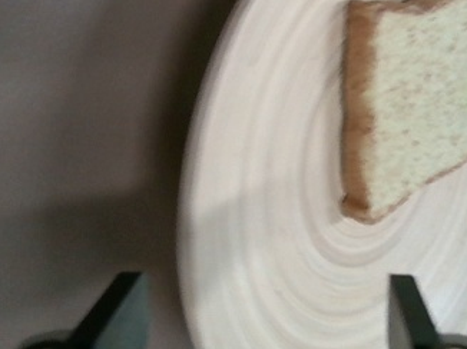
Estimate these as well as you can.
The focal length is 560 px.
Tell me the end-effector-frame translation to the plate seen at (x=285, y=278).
Right: 0.3 cm; down: 2.5 cm; forward: 9.4 cm.
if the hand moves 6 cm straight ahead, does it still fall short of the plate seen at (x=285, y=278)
Yep.
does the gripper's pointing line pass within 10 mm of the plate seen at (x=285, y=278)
Nope.
